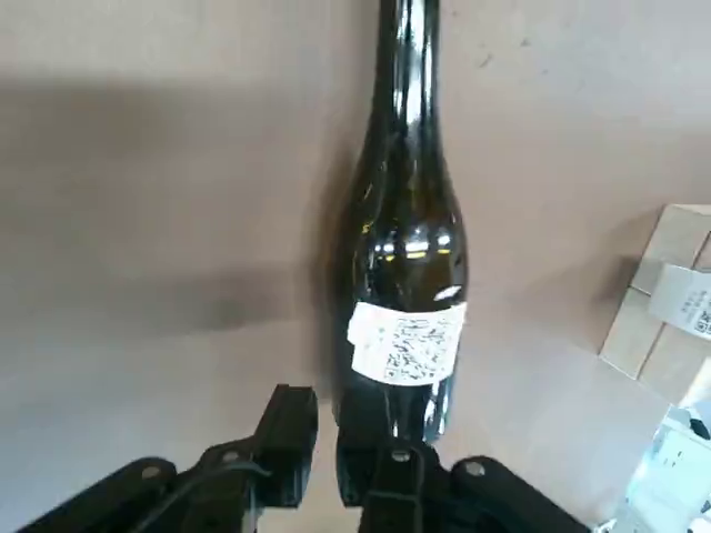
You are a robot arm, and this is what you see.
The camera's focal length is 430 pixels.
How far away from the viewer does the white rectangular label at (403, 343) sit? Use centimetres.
23.7 centimeters
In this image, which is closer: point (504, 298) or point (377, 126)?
point (377, 126)
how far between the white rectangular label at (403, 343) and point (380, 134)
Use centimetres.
11.2 centimeters
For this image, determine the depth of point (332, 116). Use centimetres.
24.9 centimeters
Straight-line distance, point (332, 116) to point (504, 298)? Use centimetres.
24.1 centimeters
